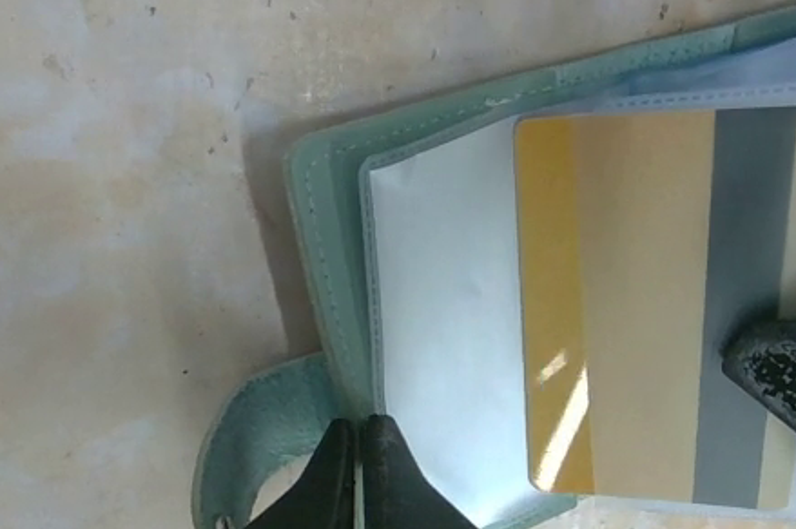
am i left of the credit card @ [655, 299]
yes
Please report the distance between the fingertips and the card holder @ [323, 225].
Distance is 40 mm.
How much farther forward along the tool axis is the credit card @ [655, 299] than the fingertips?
Roughly 22 mm ahead of the tips.
